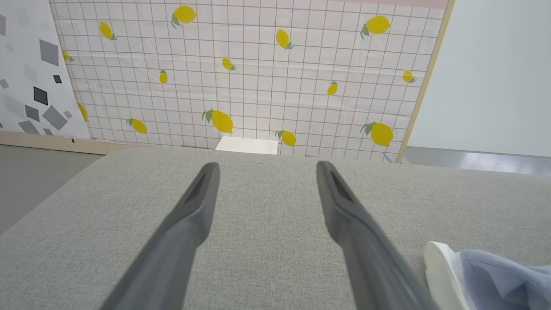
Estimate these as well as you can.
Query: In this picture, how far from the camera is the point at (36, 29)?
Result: 759 mm
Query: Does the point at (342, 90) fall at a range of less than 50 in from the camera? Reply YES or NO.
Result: YES
